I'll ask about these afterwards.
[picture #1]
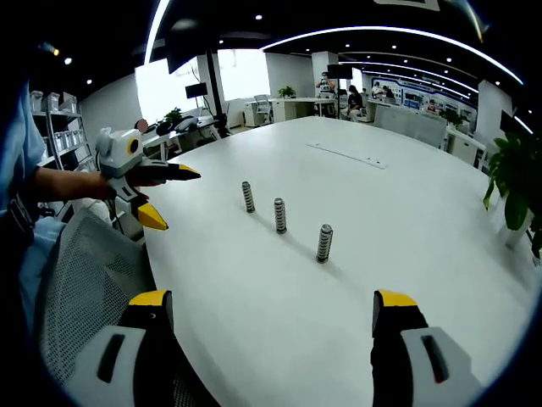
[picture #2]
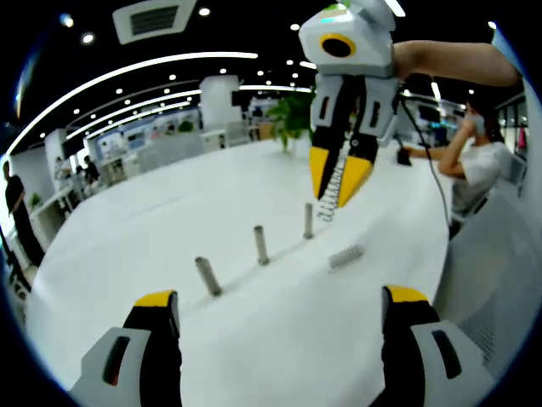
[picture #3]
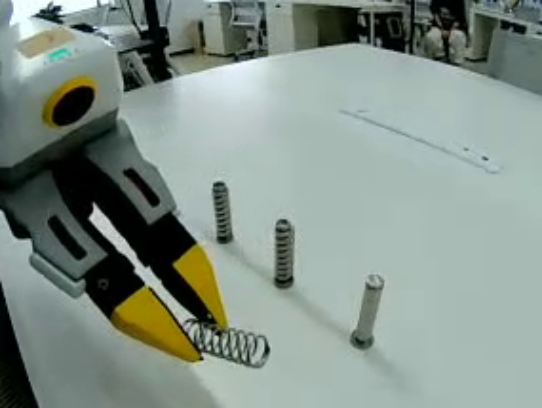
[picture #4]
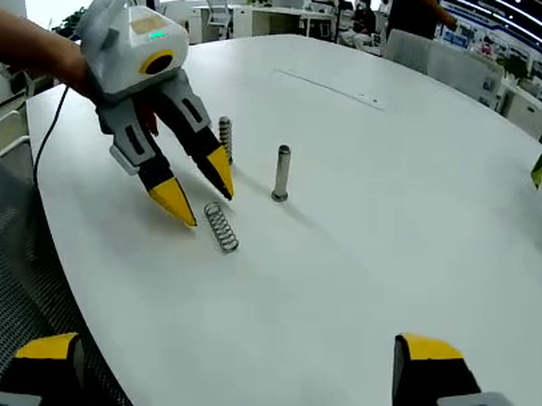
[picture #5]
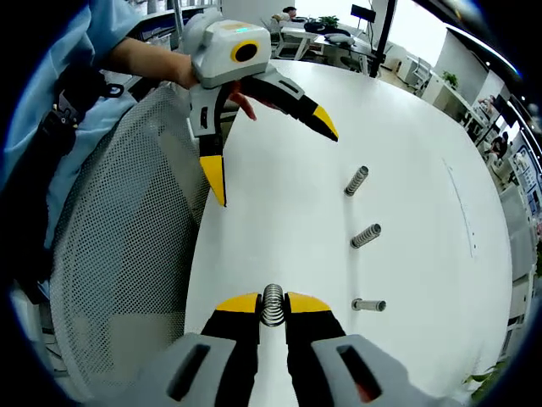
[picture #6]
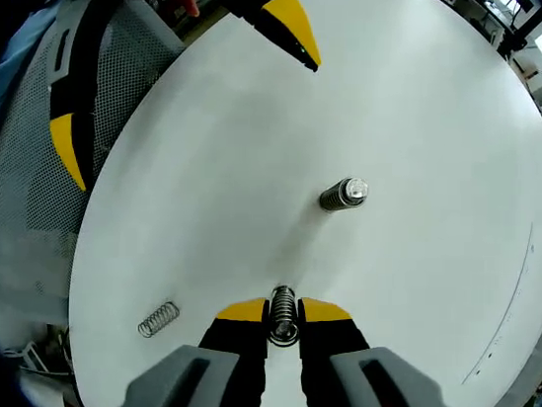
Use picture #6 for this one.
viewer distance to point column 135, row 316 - 0.15 m.
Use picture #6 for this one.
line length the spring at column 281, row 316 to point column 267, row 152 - 0.11 m.
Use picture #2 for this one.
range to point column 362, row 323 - 0.14 m.
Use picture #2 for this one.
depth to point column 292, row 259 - 0.24 m.
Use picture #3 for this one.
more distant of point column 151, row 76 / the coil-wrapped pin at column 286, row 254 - Point column 151, row 76.
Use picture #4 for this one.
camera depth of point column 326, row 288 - 0.21 m.
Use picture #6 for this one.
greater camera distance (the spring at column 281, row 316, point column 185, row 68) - Point column 185, row 68.
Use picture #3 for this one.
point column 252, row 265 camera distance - 0.34 m.
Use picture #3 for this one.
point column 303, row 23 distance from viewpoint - 3.79 m.
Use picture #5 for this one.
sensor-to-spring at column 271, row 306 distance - 0.10 m.
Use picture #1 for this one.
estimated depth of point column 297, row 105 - 3.58 m.
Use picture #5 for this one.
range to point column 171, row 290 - 0.21 m.
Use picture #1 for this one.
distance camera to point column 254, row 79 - 4.00 m.
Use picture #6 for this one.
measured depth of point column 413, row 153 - 0.15 m.
